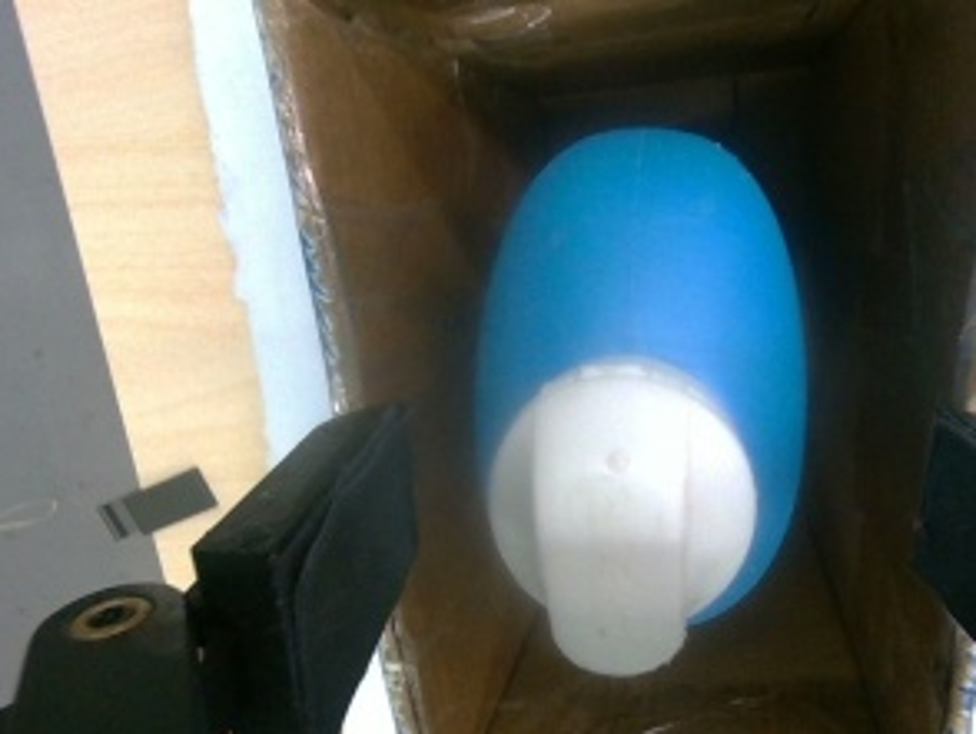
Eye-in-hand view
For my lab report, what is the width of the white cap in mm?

32

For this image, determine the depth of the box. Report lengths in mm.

161

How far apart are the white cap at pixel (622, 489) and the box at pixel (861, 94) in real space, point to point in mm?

126

